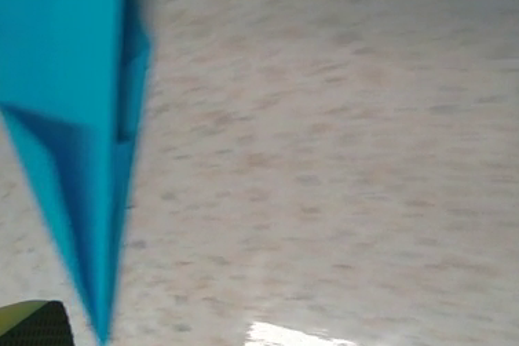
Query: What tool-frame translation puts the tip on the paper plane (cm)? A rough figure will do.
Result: left 10, up 1, forward 15
